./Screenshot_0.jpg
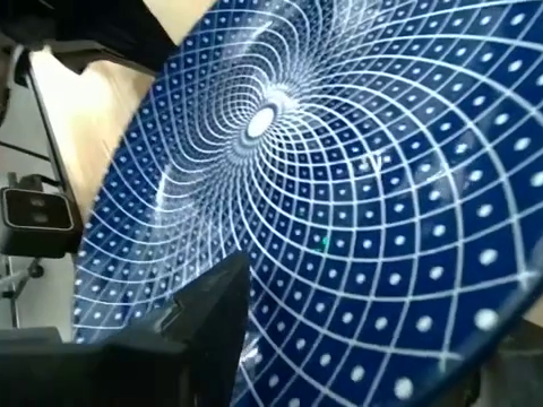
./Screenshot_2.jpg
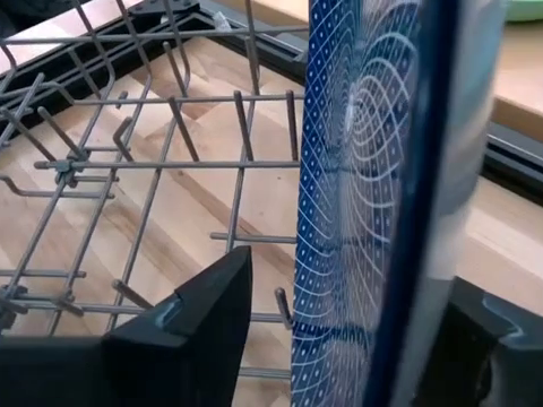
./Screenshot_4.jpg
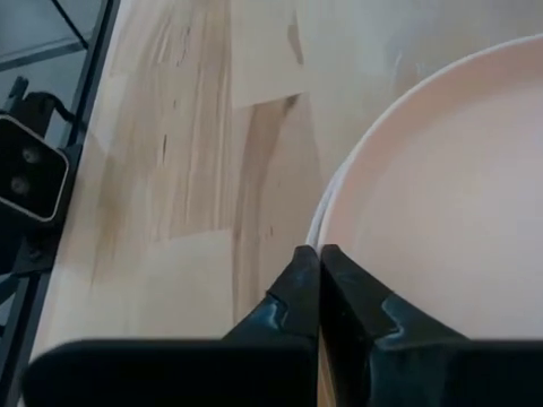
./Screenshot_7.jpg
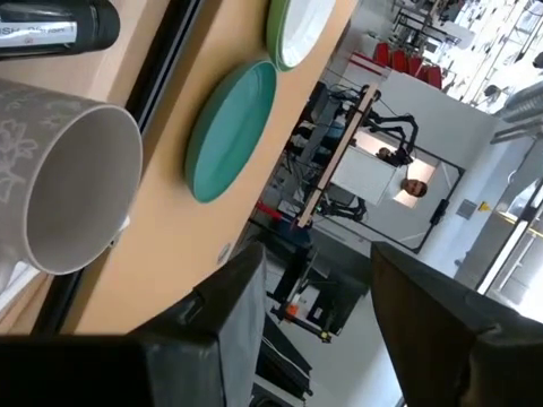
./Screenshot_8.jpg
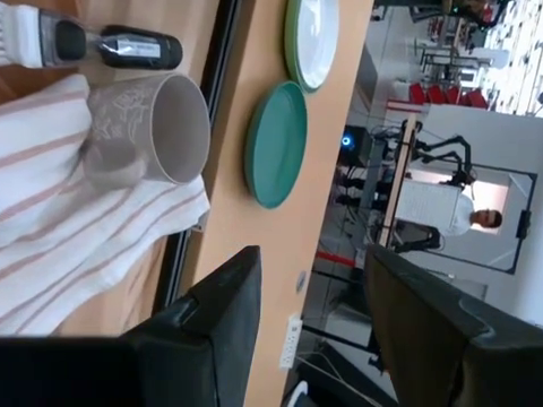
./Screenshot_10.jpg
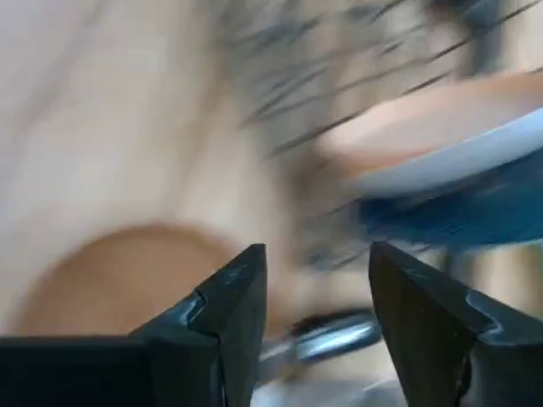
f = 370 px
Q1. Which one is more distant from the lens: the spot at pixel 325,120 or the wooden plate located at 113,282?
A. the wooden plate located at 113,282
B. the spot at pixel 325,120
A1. B. the spot at pixel 325,120

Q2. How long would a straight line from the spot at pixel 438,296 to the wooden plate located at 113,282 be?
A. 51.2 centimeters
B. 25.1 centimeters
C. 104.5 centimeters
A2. B. 25.1 centimeters

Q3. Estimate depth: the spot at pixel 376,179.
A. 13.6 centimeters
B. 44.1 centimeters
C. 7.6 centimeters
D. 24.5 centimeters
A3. D. 24.5 centimeters

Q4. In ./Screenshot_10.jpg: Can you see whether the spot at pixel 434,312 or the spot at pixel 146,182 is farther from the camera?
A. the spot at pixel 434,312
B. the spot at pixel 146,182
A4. B. the spot at pixel 146,182

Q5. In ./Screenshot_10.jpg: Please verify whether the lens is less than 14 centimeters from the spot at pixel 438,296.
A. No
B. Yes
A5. B. Yes

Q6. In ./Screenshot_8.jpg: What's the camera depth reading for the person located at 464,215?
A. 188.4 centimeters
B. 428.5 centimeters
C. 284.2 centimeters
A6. C. 284.2 centimeters

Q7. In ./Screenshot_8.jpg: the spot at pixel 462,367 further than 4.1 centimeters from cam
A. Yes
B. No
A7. A. Yes

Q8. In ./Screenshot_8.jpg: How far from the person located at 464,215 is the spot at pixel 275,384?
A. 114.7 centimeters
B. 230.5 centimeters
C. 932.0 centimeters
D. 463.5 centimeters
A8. B. 230.5 centimeters

